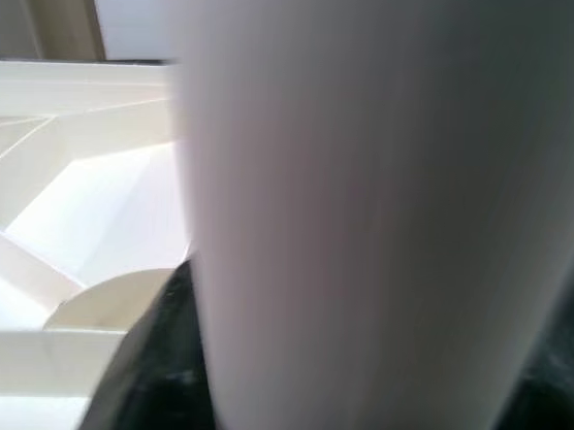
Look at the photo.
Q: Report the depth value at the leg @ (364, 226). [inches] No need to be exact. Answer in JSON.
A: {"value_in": 2}
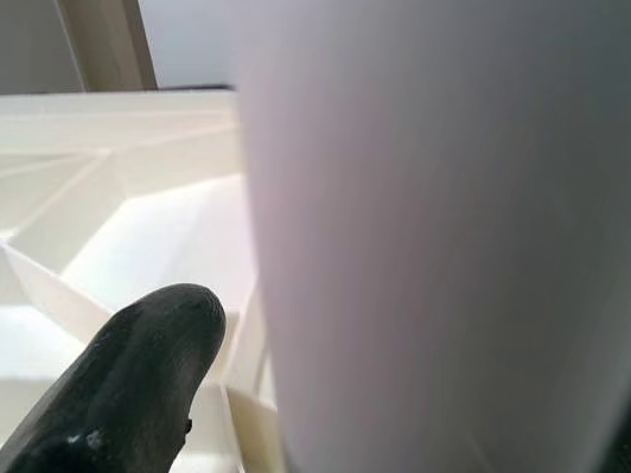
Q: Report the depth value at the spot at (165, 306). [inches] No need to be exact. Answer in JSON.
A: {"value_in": 3}
